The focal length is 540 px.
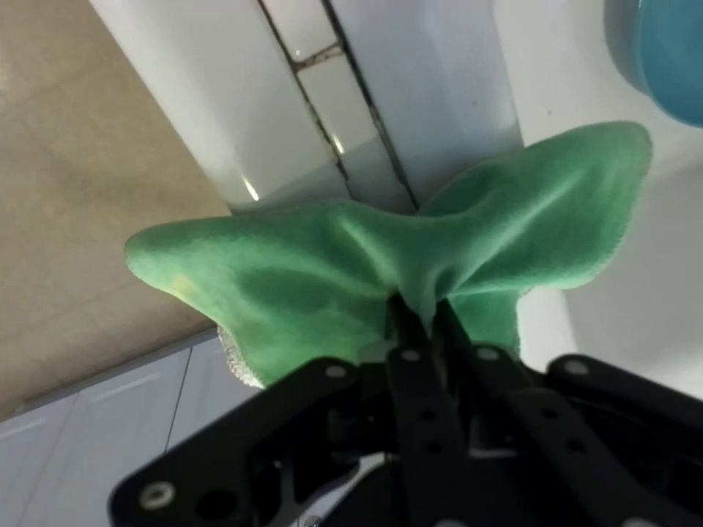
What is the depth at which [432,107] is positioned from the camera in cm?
15.8

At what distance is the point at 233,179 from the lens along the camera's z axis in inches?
6.51

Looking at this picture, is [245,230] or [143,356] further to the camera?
[143,356]

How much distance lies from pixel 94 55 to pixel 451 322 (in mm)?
1049

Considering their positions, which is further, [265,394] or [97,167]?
[97,167]

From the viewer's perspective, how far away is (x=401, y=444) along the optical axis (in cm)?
9.0

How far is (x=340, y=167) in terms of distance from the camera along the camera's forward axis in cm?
16.8

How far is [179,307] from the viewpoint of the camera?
1.31 m

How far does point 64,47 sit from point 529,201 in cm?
106.3

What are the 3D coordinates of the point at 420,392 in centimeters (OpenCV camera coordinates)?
(1.4, 2.6, 10.6)

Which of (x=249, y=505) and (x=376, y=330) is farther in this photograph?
(x=376, y=330)

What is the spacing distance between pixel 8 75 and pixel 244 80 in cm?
108.4

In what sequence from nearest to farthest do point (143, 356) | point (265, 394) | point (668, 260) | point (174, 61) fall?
point (265, 394) → point (174, 61) → point (668, 260) → point (143, 356)

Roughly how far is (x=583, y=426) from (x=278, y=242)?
0.10 m

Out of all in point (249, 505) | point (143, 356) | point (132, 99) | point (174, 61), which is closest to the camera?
point (249, 505)

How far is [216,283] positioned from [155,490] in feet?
0.30

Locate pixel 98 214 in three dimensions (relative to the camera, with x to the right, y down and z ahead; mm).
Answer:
(-557, -109, 1159)

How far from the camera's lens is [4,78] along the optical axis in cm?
98.9

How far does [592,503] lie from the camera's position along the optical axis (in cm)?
7.6

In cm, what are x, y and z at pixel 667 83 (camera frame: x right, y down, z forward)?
(19.3, -11.0, 34.0)

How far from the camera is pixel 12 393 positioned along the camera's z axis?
1.45m

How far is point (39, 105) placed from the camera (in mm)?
1021

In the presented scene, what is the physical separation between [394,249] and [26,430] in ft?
4.92
